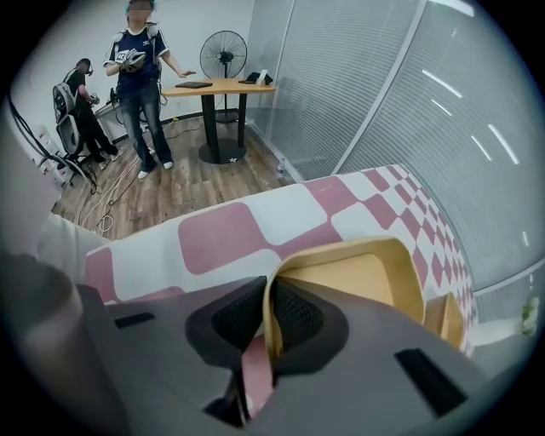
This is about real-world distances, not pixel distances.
range the point at <256, 101> to the point at <246, 181>: 126.3 centimetres.
range the point at <177, 232> to the point at <340, 111>: 97.6 centimetres.
range the point at <184, 288> to the point at <176, 131>: 230.6 centimetres.
the point at <177, 232> depth (from camera): 11.7 centimetres.
range to the point at <256, 101>: 139.9 centimetres.
the point at <340, 111> depth estimate: 61.6 centimetres.
depth margin the point at <176, 131> over the point at <381, 180>: 117.4 centimetres.
the point at <184, 288> distance from viewpoint: 10.5 centimetres.
